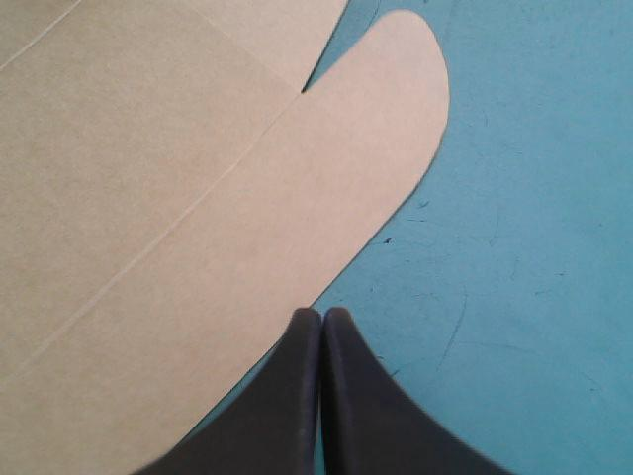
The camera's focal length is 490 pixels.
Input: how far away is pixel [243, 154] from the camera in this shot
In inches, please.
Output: Looks like 12.9 in.
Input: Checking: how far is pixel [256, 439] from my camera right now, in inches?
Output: Close to 2.6 in.
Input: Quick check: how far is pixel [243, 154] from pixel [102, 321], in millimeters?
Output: My estimate is 135 mm.
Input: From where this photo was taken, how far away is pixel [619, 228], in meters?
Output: Looks like 0.301 m.
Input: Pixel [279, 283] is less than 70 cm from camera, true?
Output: yes
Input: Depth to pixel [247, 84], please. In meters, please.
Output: Around 0.341 m.
